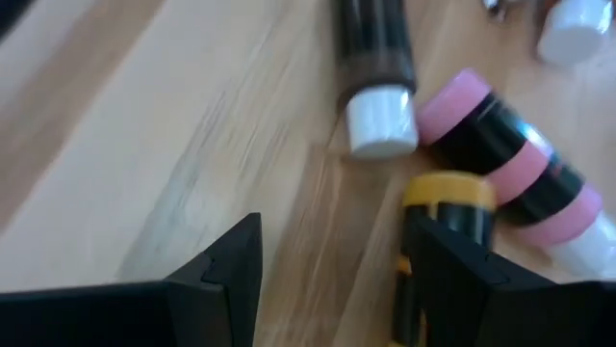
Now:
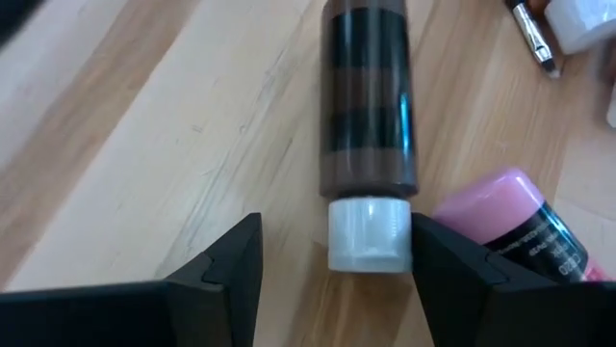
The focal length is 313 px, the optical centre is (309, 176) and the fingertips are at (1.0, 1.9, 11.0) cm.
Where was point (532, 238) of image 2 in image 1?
[484, 115]
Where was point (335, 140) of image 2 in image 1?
[347, 48]
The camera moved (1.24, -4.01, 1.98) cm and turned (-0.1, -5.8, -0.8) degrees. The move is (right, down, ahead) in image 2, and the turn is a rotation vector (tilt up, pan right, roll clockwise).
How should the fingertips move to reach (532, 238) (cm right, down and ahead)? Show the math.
Same point in image 1: (484, 115)
Lens distortion: small
With the camera's turn undone = (484, 115) rotated by (0.1, 5.8, 0.8) degrees = (529, 113)
Parallax in y = 113 − 238 = -125 px
Pixels from centre = 113 − 176 = -63 px
Depth = (focal length × move down − pixels from centre × move ahead) ÷ parallax = (313 × (-4.01) − (-63) × 1.98) ÷ (-125) = (-1255.13 − (-124.74)) ÷ (-125) = -1130.39 ÷ (-125) = 9.0 cm
Right of the camera = (x − centre x) × depth ÷ focal length = (532 − 309) × 9.0 ÷ 313 = 6.4 cm
Down from the camera = (y − centre y) × depth ÷ focal length = (238 − 176) × 9.0 ÷ 313 = 1.8 cm
Offset = (right, down, depth) − fingertips = (6.4, 1.8, 9.0) − (1.0, 1.9, 11.0) = (5.4, -0.1, -2.0) cm
Between the fingers? no
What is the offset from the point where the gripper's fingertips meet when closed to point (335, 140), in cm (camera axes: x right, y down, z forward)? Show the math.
Same point in image 1: (347, 48)
Lens distortion: small
With the camera's turn undone = (347, 48) rotated by (0.1, 5.8, 0.8) degrees = (382, 46)
Parallax in y = 46 − 140 = -94 px
Pixels from centre = 46 − 176 = -130 px
Depth = (focal length × move down − pixels from centre × move ahead) ÷ parallax = (313 × (-4.01) − (-130) × 1.98) ÷ (-94) = (-1255.13 − (-257.4)) ÷ (-94) = -997.73 ÷ (-94) = 10.6 cm
Right of the camera = (x − centre x) × depth ÷ focal length = (335 − 309) × 10.6 ÷ 313 = 0.9 cm
Down from the camera = (y − centre y) × depth ÷ focal length = (140 − 176) × 10.6 ÷ 313 = -1.2 cm
Offset = (right, down, depth) − fingertips = (0.9, -1.2, 10.6) − (1.0, 1.9, 11.0) = (-0.1, -3.1, -0.4) cm
Between the fingers? no
